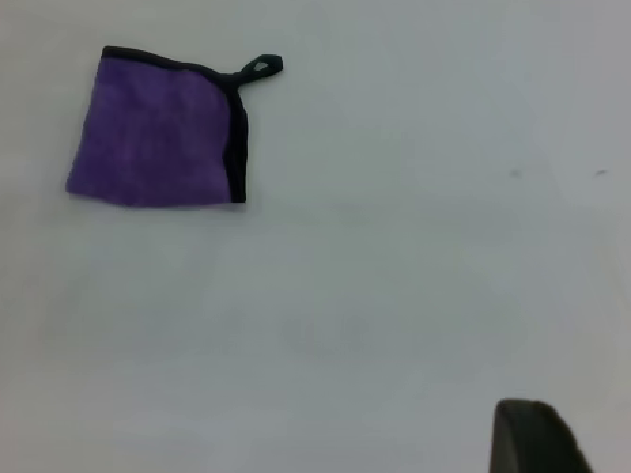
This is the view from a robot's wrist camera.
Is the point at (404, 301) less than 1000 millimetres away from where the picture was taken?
Yes.
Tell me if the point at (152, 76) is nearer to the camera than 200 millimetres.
No.
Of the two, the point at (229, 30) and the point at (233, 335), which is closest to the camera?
The point at (233, 335).
